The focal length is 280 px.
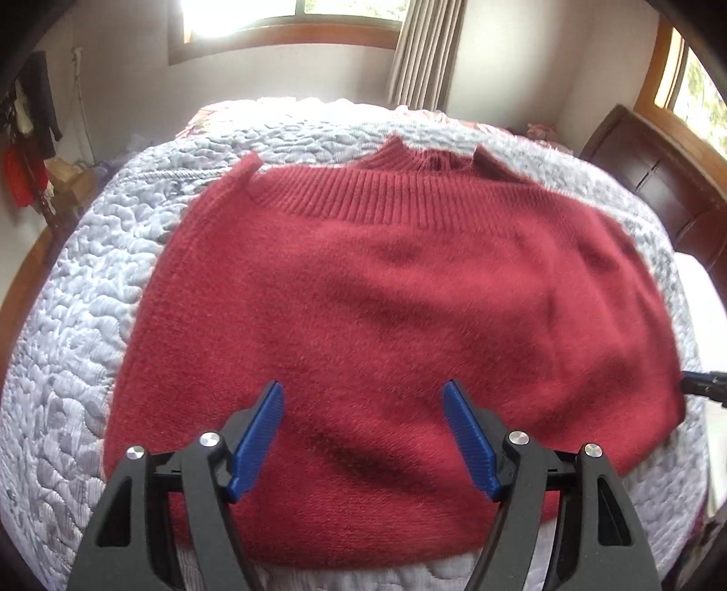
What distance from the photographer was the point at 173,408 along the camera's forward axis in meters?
0.102

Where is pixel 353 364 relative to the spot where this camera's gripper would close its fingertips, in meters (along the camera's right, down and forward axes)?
(-0.004, -0.007, 0.007)

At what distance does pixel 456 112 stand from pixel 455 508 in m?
1.850

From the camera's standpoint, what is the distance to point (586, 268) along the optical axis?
0.653 ft

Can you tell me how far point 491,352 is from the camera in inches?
5.76

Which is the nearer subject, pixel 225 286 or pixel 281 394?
pixel 281 394

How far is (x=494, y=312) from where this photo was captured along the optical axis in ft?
0.528

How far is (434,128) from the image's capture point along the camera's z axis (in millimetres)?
302

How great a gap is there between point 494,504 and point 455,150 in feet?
1.107

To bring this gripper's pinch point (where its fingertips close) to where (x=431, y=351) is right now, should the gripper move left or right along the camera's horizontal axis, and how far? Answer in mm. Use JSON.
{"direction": "right", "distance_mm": 37}

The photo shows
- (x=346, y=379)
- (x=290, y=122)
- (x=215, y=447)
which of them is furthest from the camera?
(x=290, y=122)

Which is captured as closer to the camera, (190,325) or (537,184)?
(190,325)

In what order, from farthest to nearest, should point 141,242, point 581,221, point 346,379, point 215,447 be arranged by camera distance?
point 581,221, point 141,242, point 346,379, point 215,447

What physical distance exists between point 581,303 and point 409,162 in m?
0.206

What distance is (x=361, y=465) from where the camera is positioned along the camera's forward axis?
0.375 feet

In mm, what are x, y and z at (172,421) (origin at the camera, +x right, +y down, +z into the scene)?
(-87, 51, 99)

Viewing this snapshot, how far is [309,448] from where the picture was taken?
0.114m

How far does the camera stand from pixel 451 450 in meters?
0.124

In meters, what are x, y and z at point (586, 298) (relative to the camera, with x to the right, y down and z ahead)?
(0.185, -0.009, 0.177)

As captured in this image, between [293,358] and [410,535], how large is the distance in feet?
0.350

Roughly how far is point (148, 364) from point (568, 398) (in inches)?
9.29

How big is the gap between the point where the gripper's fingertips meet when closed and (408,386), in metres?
0.023

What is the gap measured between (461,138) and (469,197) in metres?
0.147

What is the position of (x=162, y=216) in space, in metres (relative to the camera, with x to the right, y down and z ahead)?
(-0.183, -0.086, 0.197)

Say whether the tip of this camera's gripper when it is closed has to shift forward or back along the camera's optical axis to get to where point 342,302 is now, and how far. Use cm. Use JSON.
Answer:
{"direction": "forward", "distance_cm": 2.8}

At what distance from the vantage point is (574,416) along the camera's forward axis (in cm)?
12.9
